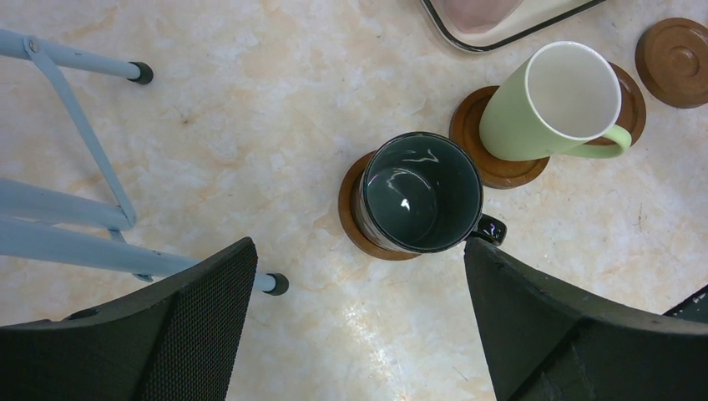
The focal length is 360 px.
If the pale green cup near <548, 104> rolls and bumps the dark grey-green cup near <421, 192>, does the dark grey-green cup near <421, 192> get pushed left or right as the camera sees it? Left
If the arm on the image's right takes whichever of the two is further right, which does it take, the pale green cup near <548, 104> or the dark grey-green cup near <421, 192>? The pale green cup
